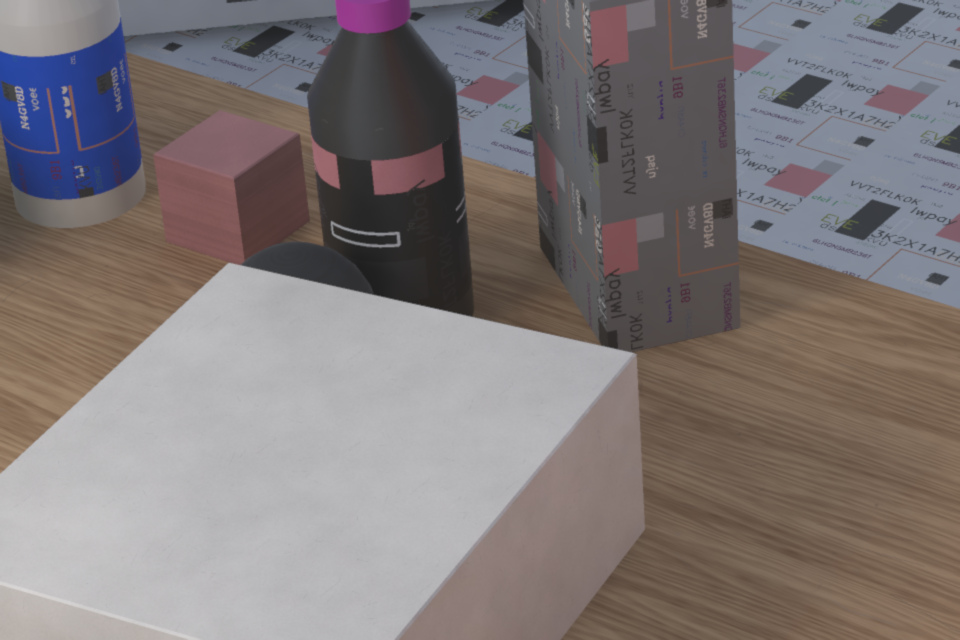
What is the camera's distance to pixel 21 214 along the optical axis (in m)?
1.349

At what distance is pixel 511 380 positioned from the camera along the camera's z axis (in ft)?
3.468

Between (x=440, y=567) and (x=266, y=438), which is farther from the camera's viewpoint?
(x=266, y=438)

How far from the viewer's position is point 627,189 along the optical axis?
1174 millimetres

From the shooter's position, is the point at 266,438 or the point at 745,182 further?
the point at 745,182

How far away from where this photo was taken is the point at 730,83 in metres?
1.162

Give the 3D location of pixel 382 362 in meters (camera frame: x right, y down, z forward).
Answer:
(-0.036, 0.016, 1.073)

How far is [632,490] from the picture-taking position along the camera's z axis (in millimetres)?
1091

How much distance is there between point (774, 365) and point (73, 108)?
0.340m

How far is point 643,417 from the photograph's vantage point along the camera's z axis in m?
1.175

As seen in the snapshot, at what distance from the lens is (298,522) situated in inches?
39.07

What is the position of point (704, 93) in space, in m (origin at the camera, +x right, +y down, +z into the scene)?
(0.090, -0.090, 1.161)

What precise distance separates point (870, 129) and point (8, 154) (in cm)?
168.6

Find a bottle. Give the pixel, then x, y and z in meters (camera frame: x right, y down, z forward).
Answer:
(391, 159), at (-0.036, -0.065, 1.180)

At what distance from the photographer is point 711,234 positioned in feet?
3.926

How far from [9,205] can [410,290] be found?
0.796ft

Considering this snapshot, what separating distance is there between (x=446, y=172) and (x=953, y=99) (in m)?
1.823

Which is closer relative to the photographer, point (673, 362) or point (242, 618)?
point (242, 618)
